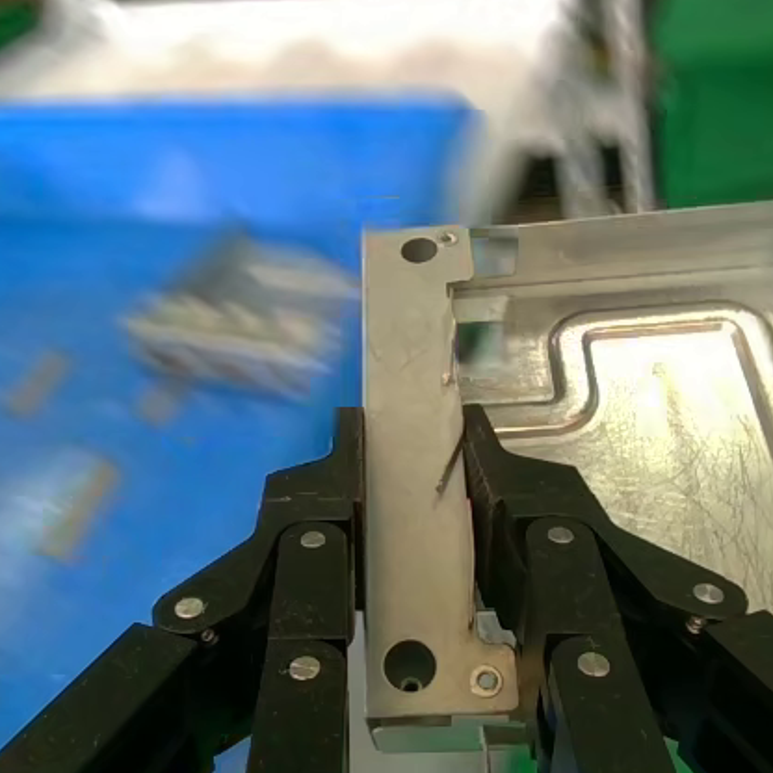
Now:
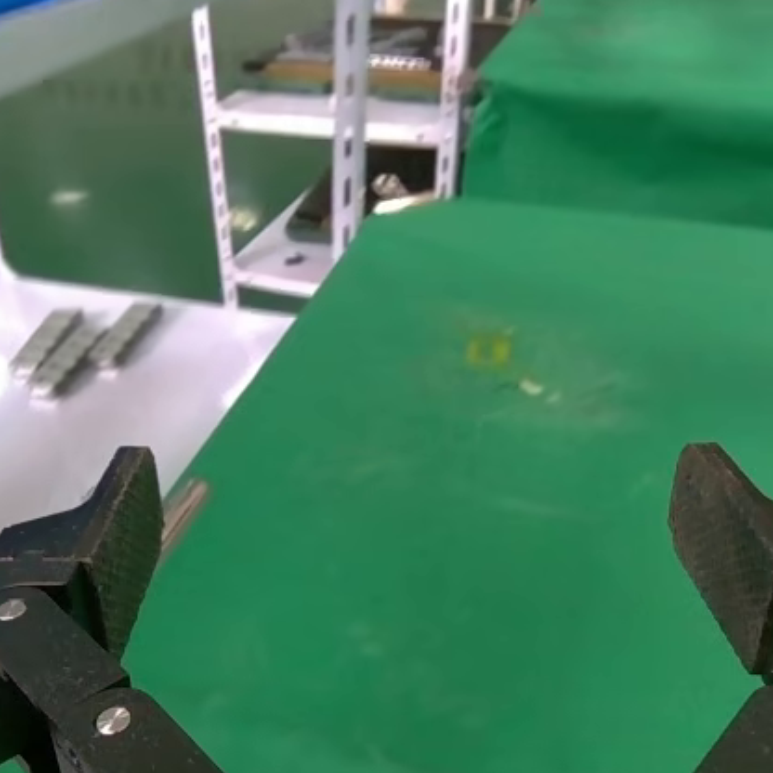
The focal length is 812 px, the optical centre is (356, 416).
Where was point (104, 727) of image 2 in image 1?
on the gripper
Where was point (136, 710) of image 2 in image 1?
on the gripper
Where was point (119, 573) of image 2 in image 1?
on the gripper
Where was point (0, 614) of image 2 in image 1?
on the gripper
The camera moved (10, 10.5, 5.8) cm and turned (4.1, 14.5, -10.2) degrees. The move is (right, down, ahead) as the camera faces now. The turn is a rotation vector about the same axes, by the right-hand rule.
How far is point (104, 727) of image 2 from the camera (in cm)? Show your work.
Same point in image 1: it moves with the camera, so can't triangulate
Depth by eye: about 8.7 cm
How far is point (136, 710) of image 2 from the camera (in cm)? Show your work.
Same point in image 1: it moves with the camera, so can't triangulate
Depth by eye: about 8.9 cm
